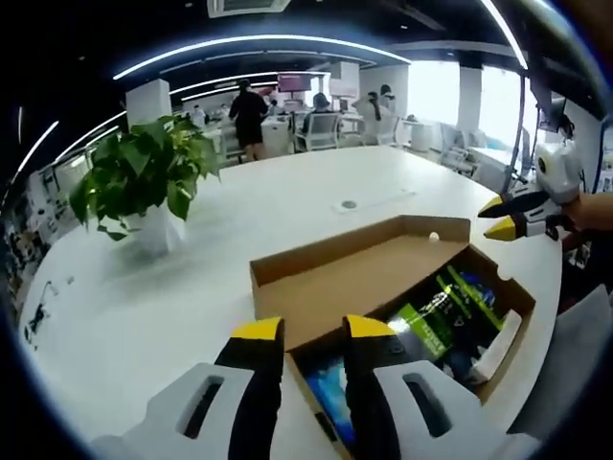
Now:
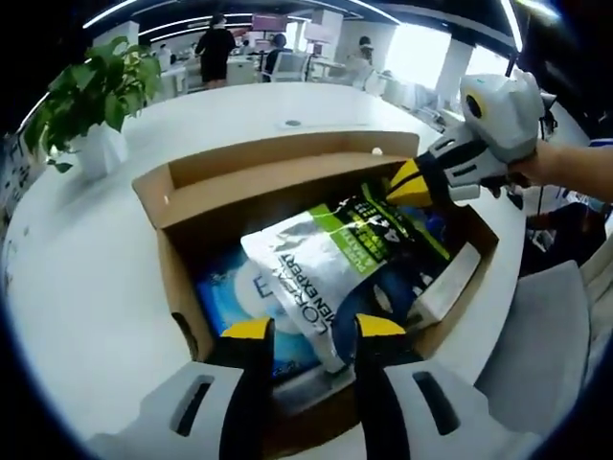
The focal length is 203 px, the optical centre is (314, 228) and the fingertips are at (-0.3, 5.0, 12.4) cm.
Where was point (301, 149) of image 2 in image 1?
[366, 240]
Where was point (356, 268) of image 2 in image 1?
[432, 354]
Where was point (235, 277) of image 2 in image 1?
[338, 372]
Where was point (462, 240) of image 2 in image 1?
[507, 306]
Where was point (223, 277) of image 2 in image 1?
[327, 372]
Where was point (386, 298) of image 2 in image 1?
[450, 369]
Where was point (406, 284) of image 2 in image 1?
[466, 357]
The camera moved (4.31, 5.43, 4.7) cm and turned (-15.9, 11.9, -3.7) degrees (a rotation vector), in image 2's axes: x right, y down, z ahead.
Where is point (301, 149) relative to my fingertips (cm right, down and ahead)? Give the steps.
Match in image 1: (366, 240)
Lens distortion: too large to triangulate
Estimated depth: about 30.7 cm
Right of the camera: about -2.1 cm
Down from the camera: about -12.7 cm
From the fingertips = (right, down, depth) - fingertips = (-2.1, -12.7, 30.7) - (-0.3, 5.0, 12.4) = (-1.8, -17.7, 18.3) cm
Between the fingers? no
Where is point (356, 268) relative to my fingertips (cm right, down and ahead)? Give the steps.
Match in image 1: (432, 354)
Lens distortion: too large to triangulate
Estimated depth: about 15.4 cm
Right of the camera: about 3.3 cm
Down from the camera: about 3.2 cm
From the fingertips = (right, down, depth) - fingertips = (3.3, 3.2, 15.4) - (-0.3, 5.0, 12.4) = (3.6, -1.8, 3.0) cm
Between the fingers? no
